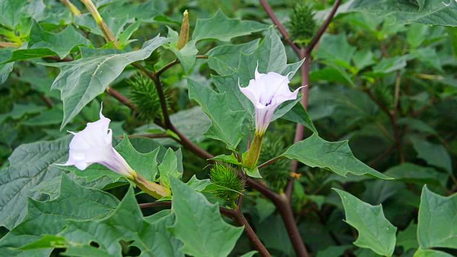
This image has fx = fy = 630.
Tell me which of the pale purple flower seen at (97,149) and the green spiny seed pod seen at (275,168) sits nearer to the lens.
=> Should be the pale purple flower.
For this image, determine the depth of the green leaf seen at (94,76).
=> Roughly 452 millimetres.
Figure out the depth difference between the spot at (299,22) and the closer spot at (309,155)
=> About 193 millimetres.
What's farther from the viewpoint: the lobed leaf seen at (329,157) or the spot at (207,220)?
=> I think the lobed leaf seen at (329,157).
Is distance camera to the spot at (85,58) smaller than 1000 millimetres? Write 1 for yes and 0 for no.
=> 1
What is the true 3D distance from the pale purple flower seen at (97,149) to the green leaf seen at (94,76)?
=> 69 millimetres or so.
